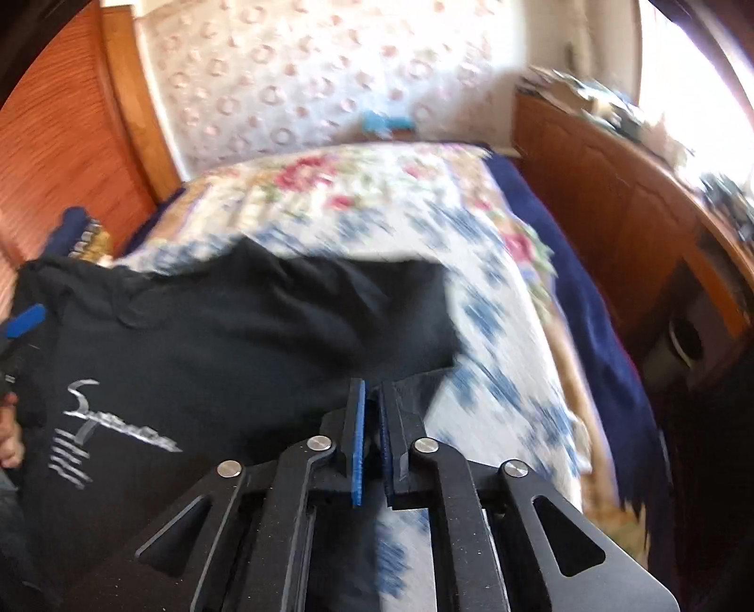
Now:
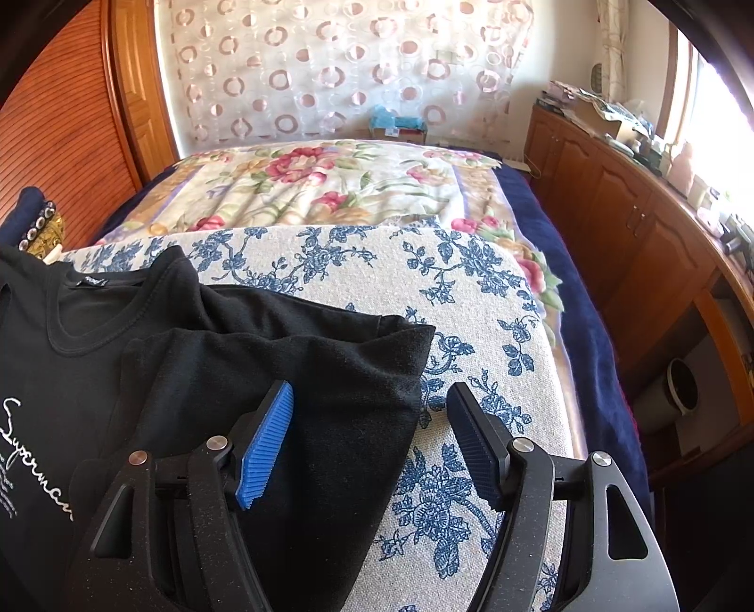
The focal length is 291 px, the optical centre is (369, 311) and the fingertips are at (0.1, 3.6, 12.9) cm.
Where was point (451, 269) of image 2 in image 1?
[446, 233]
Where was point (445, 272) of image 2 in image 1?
[442, 235]
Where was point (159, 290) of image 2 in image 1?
[235, 266]
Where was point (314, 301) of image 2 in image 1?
[361, 260]
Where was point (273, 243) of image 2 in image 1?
[314, 226]
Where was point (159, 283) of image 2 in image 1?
[233, 262]
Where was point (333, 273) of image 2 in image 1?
[368, 243]
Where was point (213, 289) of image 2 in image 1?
[286, 260]
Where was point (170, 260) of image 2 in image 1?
[237, 244]
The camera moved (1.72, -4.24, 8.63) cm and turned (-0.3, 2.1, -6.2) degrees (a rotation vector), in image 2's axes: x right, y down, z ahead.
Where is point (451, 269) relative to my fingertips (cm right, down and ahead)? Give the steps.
Same point in image 1: (446, 233)
Lens distortion: too large to triangulate
Depth by eye ≈ 17.3 cm
Right of the camera ≈ 5.0 cm
Down from the camera ≈ -2.6 cm
From the fingertips = (right, down, depth) − fingertips = (5.0, -2.6, 17.3) − (0.1, 3.6, 12.9) = (4.9, -6.2, 4.4) cm
If I closed now, would that point be between the fingertips? no
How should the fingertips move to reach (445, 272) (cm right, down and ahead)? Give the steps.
Same point in image 1: (442, 235)
Lens distortion: too large to triangulate
Depth by eye ≈ 17.1 cm
Right of the camera ≈ 4.6 cm
Down from the camera ≈ -2.4 cm
From the fingertips = (right, down, depth) − fingertips = (4.6, -2.4, 17.1) − (0.1, 3.6, 12.9) = (4.5, -6.0, 4.2) cm
If I closed now, would that point be between the fingertips? no
